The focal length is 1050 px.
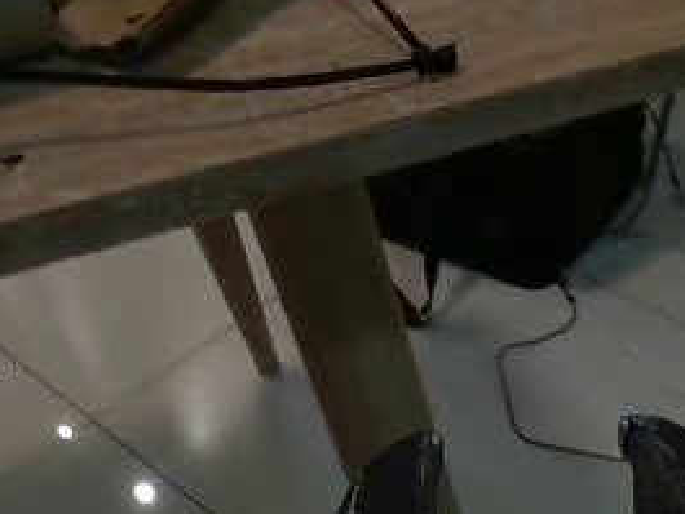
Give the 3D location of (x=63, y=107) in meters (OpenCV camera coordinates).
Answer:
(-0.066, -0.036, 0.263)

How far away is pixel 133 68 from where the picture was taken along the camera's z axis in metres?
0.274

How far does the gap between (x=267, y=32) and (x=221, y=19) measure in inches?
0.55

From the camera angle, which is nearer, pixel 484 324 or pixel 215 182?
pixel 215 182

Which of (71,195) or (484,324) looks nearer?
(71,195)

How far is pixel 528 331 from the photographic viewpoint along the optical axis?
1202mm

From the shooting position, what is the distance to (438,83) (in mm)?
262

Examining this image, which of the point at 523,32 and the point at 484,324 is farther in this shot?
the point at 484,324

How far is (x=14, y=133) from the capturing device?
25.5 cm

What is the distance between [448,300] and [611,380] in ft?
0.751

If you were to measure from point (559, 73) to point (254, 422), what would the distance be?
951mm

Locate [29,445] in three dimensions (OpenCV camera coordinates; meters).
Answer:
(-0.339, 0.208, 1.181)

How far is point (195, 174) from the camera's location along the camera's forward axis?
0.240 metres

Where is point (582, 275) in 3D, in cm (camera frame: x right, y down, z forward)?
(29.6, 2.3, 127.2)

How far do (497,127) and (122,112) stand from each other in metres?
0.091

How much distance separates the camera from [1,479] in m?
1.143

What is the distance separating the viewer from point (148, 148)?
24.7 centimetres

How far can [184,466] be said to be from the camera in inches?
44.40

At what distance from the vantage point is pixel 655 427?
10.4 centimetres

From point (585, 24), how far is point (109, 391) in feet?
3.360

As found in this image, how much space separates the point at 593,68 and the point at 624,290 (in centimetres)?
102.9
